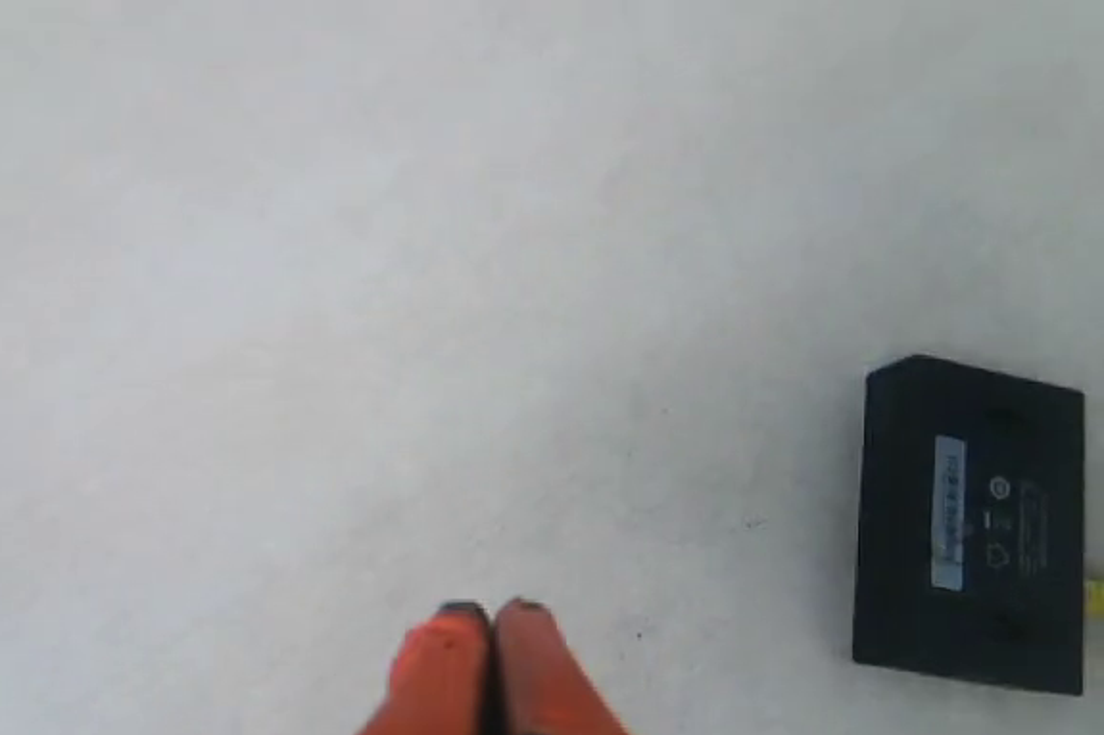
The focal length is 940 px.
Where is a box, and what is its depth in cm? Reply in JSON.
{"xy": [972, 522], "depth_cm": 24.4}
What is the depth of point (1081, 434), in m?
0.255
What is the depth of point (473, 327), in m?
0.257
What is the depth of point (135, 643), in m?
0.226
